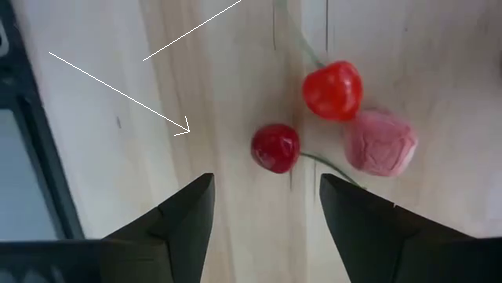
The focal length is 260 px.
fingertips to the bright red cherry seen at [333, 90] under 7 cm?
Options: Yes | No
Yes
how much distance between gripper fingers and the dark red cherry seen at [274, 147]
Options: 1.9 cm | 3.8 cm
1.9 cm
